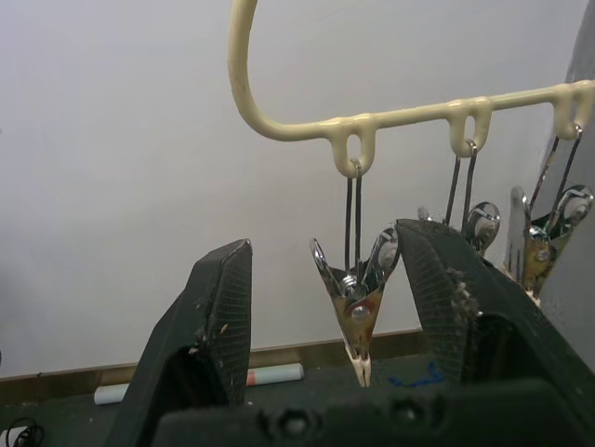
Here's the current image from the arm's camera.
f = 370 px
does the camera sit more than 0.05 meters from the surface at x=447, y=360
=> yes
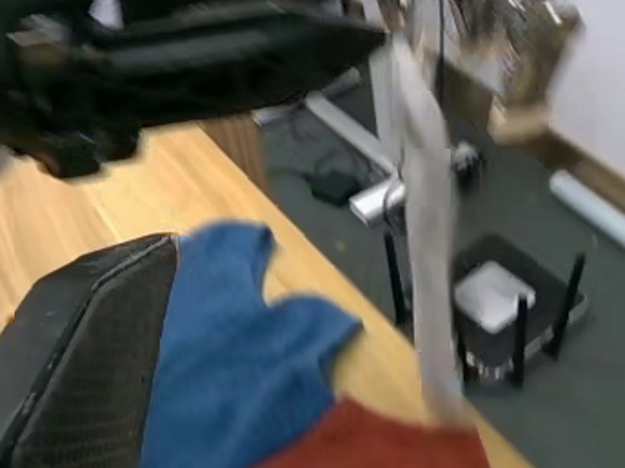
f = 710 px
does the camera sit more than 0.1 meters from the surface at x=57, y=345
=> no
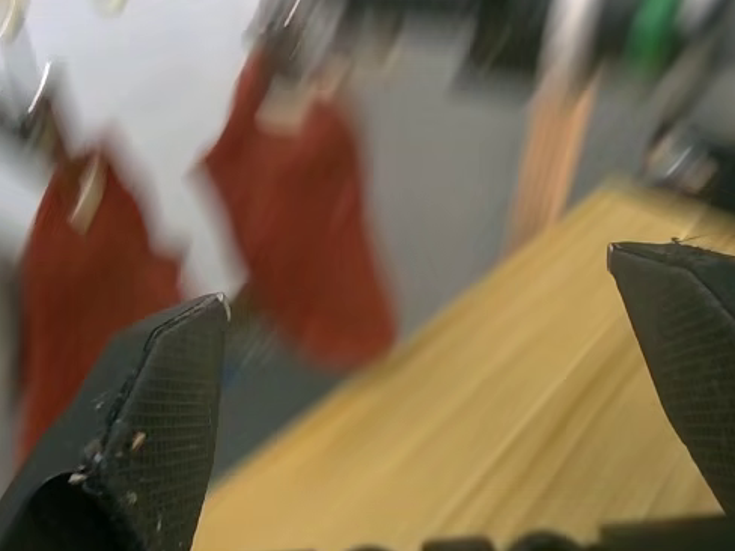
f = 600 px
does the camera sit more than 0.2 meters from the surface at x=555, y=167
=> yes
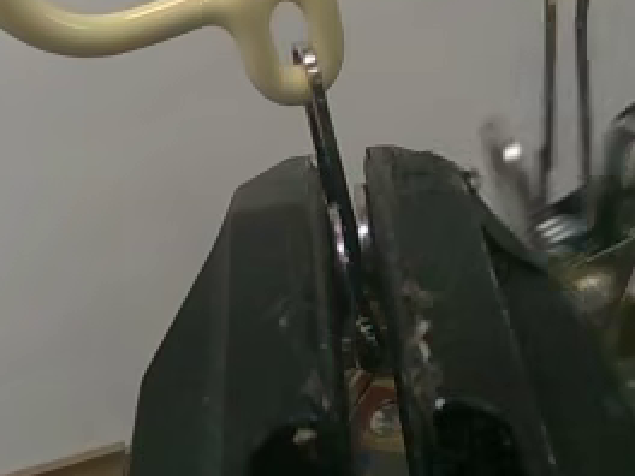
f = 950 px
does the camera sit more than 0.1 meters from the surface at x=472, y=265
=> no
